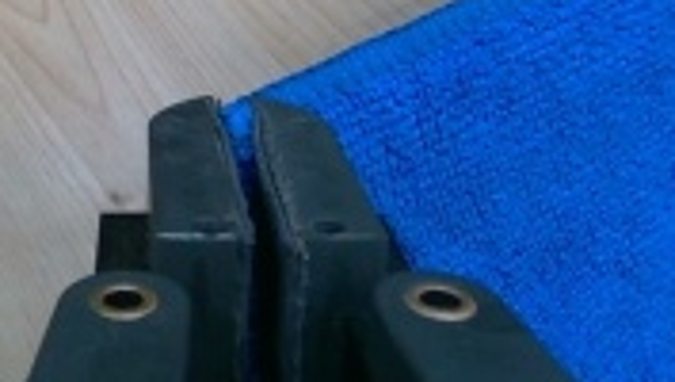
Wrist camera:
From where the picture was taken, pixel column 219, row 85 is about 23.5 centimeters away.
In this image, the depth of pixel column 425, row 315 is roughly 7.2 centimeters.
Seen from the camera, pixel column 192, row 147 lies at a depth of 9.3 centimeters.
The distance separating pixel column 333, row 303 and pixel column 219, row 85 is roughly 16.4 centimeters.
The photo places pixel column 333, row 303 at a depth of 7.9 centimeters.
